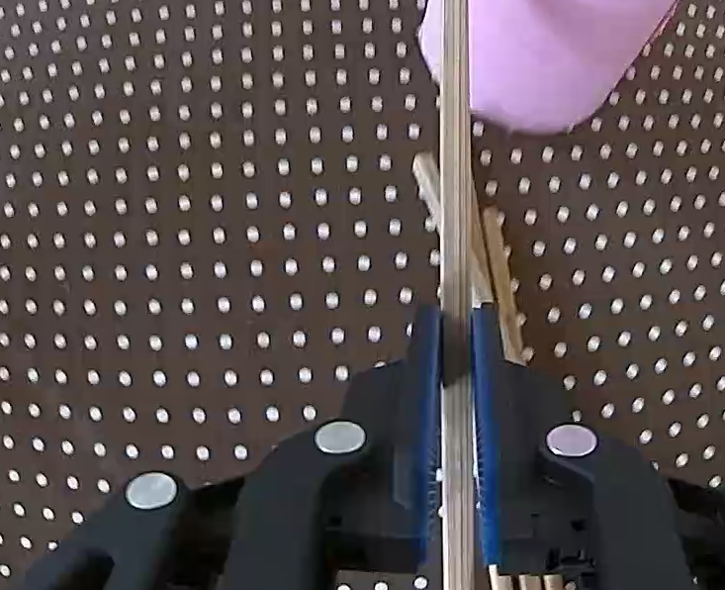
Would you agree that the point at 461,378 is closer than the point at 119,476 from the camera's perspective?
Yes

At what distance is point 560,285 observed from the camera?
19.7 cm

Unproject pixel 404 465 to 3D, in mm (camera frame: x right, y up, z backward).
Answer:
(5, -24, -82)

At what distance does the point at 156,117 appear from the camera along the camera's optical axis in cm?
20.9

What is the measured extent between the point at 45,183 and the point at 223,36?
3.46 inches

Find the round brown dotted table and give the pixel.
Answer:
(135, 172)

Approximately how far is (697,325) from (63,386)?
21.8cm

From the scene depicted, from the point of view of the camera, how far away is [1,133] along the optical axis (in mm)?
203

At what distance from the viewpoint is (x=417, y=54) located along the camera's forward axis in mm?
216

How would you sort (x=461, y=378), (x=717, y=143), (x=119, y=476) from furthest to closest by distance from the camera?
(x=717, y=143) > (x=119, y=476) > (x=461, y=378)

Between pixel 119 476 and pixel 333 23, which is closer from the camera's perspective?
pixel 119 476

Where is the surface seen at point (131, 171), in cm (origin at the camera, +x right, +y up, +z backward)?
(-8.2, 4.0, -20.2)

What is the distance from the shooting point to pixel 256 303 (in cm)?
19.5

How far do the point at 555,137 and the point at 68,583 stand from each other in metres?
0.203

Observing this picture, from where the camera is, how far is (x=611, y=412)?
18.9 cm

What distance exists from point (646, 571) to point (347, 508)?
0.123 ft

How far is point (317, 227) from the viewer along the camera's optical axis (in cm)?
20.0

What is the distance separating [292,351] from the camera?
19.0cm
